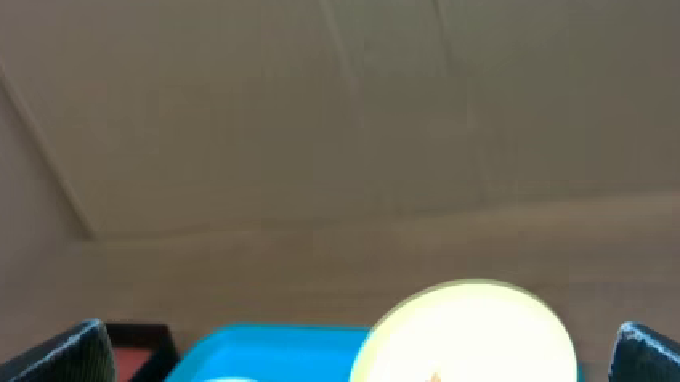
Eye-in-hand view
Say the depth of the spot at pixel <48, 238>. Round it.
110 centimetres
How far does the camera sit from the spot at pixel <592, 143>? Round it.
59 centimetres
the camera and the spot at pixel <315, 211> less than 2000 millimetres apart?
yes
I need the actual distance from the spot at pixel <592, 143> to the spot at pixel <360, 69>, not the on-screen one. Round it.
30 centimetres
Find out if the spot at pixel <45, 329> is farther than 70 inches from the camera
no
